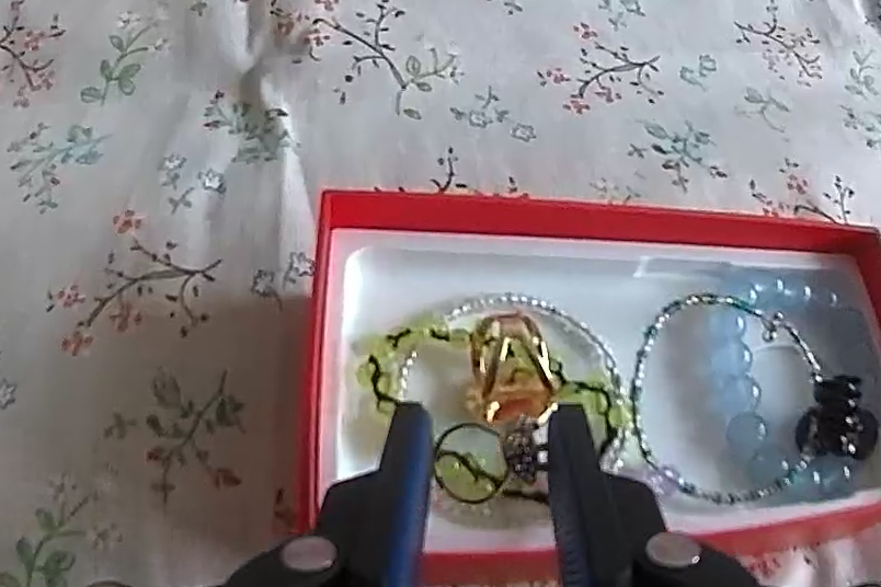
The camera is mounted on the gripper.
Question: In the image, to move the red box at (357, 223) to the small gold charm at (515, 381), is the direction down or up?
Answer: Down.

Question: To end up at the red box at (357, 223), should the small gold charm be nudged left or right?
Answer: Left.

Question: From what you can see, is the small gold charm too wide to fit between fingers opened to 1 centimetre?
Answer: Yes.

